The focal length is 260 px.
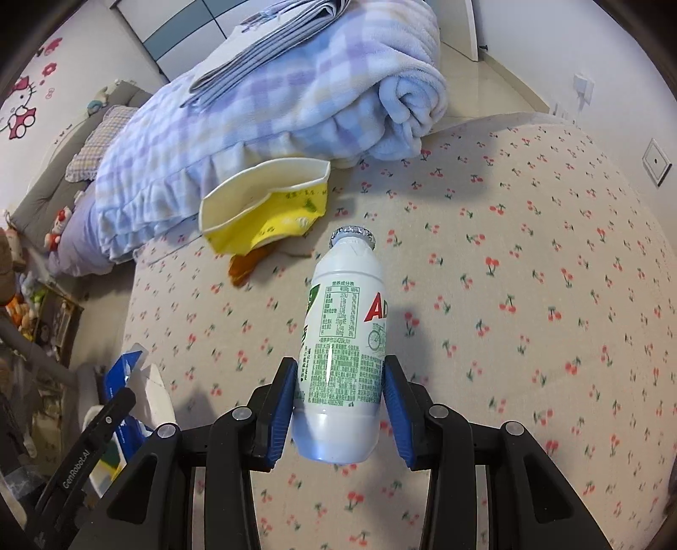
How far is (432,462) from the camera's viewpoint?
0.062 meters

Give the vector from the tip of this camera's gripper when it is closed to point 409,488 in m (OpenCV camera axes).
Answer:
(0.047, 0.097, 0.014)

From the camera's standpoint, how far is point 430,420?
0.235 ft

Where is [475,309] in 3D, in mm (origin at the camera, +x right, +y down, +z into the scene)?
(103, 9, 181)

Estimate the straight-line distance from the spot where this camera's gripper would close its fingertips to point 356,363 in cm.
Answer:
3.0

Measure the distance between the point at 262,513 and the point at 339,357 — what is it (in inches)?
7.10

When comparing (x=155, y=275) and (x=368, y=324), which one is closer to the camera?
(x=368, y=324)

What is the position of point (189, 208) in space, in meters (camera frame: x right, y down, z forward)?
(-0.186, -0.110, 0.269)

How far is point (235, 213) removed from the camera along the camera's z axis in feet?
0.703

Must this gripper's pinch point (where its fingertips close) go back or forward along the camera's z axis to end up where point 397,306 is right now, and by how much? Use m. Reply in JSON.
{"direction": "forward", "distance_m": 0.072}

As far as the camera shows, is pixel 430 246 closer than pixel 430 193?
Yes

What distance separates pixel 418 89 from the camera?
0.146m

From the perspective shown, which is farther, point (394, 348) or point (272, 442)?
point (394, 348)

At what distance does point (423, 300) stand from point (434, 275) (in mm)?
23

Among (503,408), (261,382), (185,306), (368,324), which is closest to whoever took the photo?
(368,324)

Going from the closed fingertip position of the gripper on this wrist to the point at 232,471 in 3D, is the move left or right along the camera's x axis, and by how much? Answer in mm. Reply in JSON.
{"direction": "left", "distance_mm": 28}

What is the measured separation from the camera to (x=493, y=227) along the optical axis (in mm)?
201

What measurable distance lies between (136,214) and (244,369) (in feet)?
1.017

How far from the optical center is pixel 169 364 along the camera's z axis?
0.244 meters

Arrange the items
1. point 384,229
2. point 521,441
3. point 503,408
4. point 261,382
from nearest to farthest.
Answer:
point 521,441 < point 503,408 < point 261,382 < point 384,229

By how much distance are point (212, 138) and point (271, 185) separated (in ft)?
0.308

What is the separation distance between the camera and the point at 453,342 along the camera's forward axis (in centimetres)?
17.7

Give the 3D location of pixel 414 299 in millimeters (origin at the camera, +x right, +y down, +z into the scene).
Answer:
(57, 1, 199)

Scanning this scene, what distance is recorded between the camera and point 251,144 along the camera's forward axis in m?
0.214

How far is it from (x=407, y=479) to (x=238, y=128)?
335 mm

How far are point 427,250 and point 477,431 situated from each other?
168 millimetres

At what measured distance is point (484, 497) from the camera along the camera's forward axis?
107 mm
